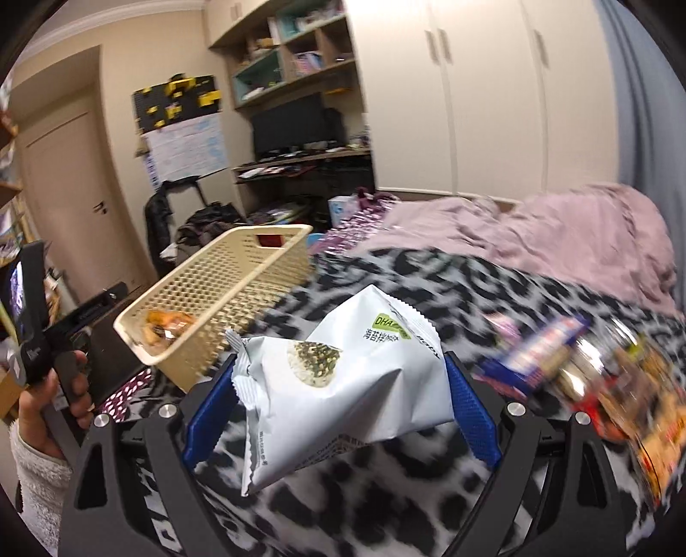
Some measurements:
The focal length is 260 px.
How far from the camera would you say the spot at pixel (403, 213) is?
About 109.1 cm.
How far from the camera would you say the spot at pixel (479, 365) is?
About 19.3 cm.
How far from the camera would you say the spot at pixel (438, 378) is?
About 9.6 cm.
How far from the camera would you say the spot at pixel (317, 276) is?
About 34.2 cm.
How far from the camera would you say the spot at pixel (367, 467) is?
About 14.3 cm.
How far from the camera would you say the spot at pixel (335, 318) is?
About 11.5 cm.
